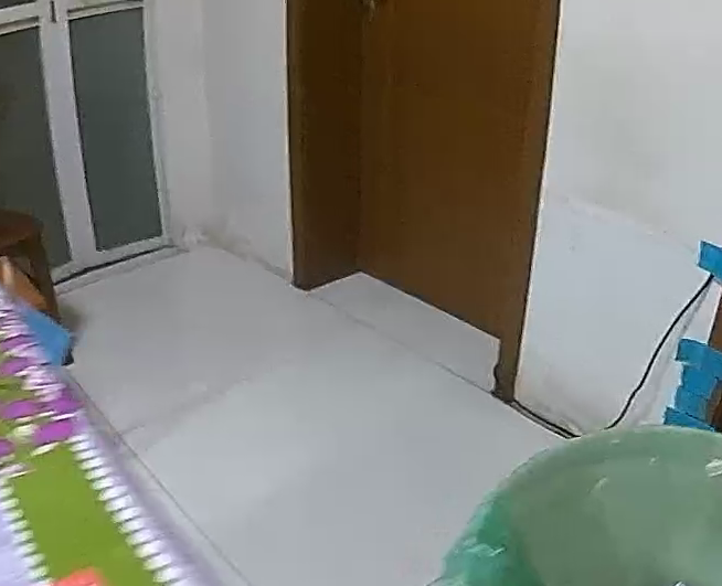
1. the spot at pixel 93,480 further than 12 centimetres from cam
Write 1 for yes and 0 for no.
1
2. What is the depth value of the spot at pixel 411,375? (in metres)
1.733 metres
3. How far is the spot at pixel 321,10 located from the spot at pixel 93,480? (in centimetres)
182.4 centimetres
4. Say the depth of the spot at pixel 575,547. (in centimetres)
34.8 centimetres
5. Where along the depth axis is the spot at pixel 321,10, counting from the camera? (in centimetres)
186.6 centimetres
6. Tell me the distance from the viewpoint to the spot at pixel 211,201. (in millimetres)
2540 millimetres
